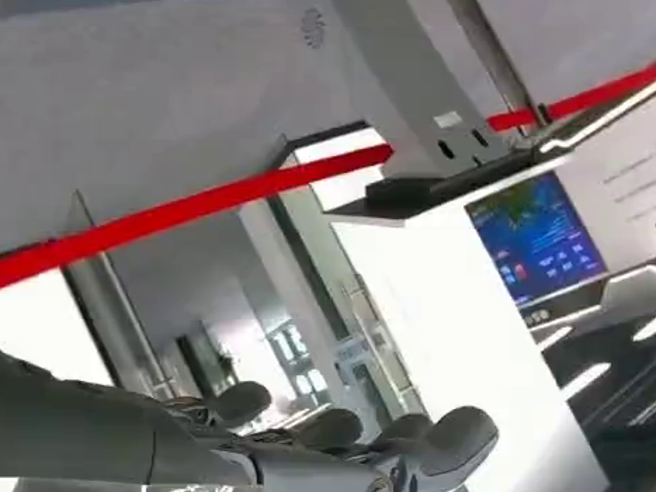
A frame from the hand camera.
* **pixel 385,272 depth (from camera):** 11 ft
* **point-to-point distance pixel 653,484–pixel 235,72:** 10 ft
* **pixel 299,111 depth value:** 10 ft
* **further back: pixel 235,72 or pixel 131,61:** Pixel 235,72
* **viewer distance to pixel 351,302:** 11 ft
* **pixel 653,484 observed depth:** 11 ft
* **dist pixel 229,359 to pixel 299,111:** 8 ft
